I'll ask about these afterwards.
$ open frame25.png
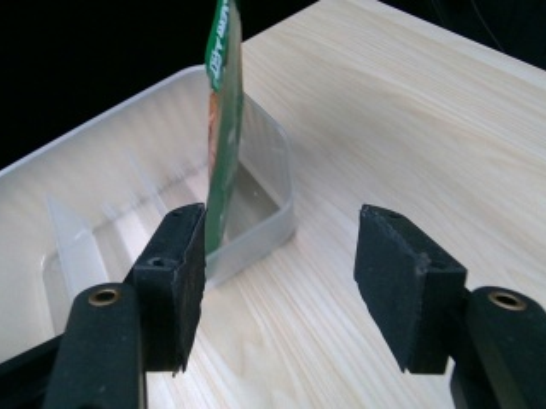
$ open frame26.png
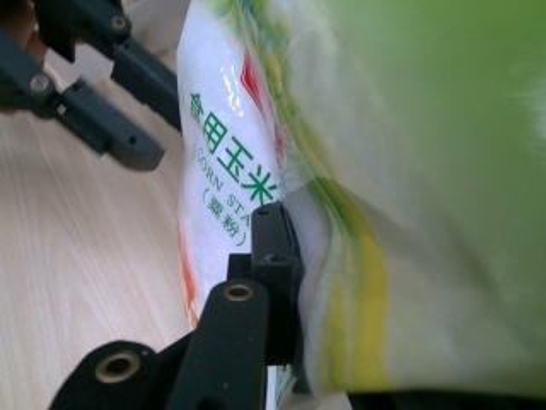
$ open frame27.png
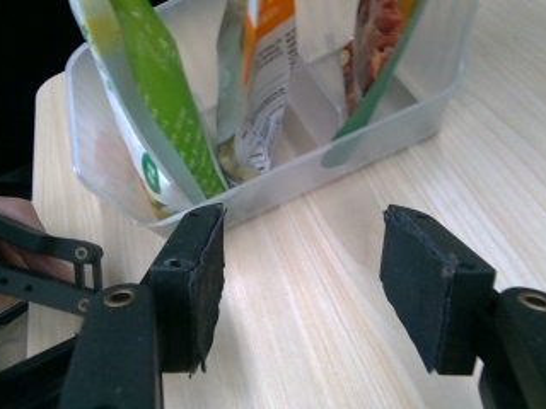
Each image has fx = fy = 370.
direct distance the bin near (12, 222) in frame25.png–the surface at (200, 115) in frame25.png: 183 millimetres.
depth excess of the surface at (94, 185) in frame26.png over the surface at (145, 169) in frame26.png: 104 millimetres.
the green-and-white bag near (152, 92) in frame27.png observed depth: 192 millimetres.
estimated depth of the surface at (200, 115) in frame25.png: 334 millimetres.
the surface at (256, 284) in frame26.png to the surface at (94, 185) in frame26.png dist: 215 millimetres.
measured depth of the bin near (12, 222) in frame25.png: 290 millimetres.
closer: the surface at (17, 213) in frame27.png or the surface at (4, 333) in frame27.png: The surface at (17, 213) in frame27.png.
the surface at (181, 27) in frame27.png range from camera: 274 millimetres.
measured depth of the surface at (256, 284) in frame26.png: 72 millimetres.
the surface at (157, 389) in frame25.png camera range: 248 millimetres.
